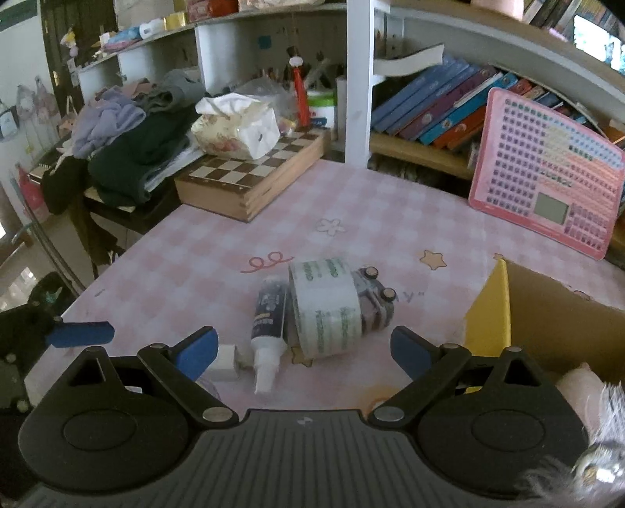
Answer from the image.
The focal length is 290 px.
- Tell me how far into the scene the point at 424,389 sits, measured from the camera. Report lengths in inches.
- 2.5 inches
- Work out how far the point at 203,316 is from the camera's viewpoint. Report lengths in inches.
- 11.5 inches
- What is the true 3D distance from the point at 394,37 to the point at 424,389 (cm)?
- 74.8 centimeters
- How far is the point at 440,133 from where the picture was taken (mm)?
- 470 millimeters
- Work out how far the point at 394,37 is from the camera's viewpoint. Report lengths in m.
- 0.519 meters
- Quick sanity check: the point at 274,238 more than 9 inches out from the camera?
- yes
